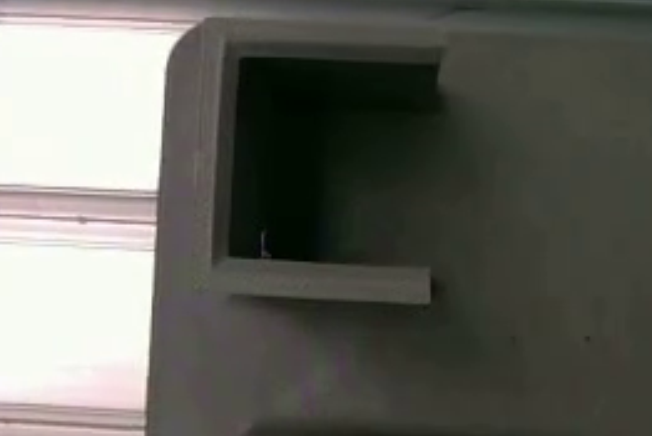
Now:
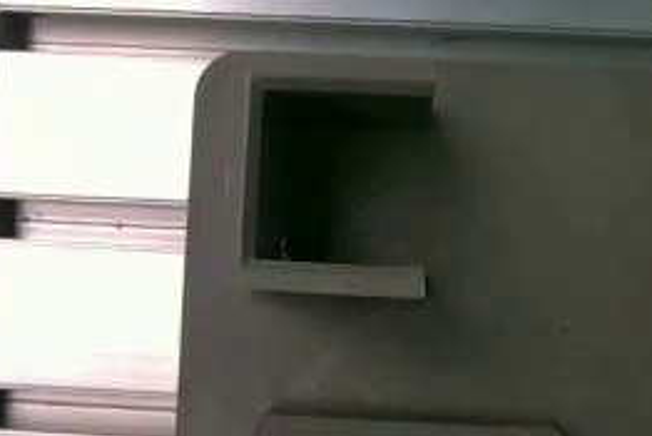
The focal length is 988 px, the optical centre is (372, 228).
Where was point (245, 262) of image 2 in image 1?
[219, 261]
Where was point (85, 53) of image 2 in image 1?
[44, 24]
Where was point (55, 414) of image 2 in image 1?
[10, 434]
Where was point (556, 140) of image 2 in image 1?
[579, 122]
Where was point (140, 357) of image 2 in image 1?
[105, 369]
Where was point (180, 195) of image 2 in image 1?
[150, 185]
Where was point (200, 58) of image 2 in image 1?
[172, 29]
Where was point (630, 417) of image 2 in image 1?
out of view
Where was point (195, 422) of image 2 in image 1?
out of view
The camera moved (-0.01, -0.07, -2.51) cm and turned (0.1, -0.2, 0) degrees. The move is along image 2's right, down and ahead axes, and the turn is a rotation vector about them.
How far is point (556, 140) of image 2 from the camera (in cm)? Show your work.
Match in image 1: (579, 122)
Lens distortion: small
With the camera's turn undone = (579, 122) rotated by (-0.1, 0.2, 0) degrees = (583, 124)
Parallax in x = 583 - 556 = 27 px
Pixels from centre = 583 - 372 = 211 px
Depth = (focal length * move right - pixels from centre * move ahead) / parallax = (988 * (-0.01) - 211 * (-2.51)) / 27 = (-9.88 - (-529.61)) / 27 = 519.73 / 27 = 19.2 cm
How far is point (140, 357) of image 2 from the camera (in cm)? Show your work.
Match in image 1: (105, 369)
Lens distortion: small
With the camera's turn undone = (105, 369) rotated by (-0.1, 0.2, 0) degrees = (109, 371)
Parallax in x = 109 - 140 = -31 px
Pixels from centre = 109 - 372 = -263 px
Depth = (focal length * move right - pixels from centre * move ahead) / parallax = (988 * (-0.01) - (-263) * (-2.51)) / (-31) = (-9.88 - 660.13) / (-31) = -670.01 / (-31) = 21.6 cm
